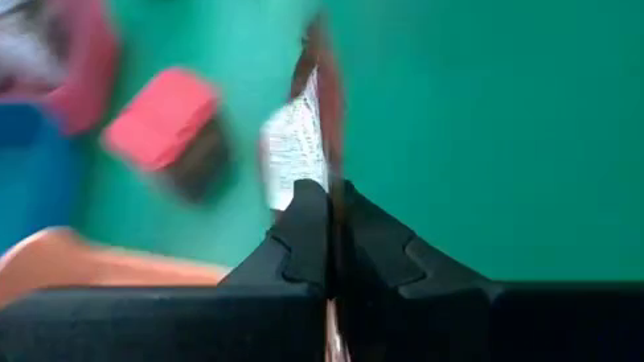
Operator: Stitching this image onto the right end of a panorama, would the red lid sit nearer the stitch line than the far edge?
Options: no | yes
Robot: yes
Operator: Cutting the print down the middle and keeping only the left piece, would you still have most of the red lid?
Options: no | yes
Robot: yes
